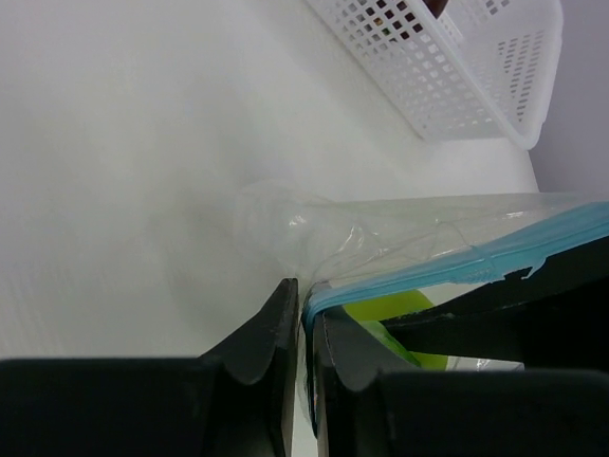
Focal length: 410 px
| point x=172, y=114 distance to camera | 0.28m |
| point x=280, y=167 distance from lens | 0.33m |
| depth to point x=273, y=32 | 0.35m |
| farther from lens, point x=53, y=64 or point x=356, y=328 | point x=53, y=64 |
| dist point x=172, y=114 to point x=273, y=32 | 0.13m |
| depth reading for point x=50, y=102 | 0.24m |
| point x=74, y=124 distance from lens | 0.24m |
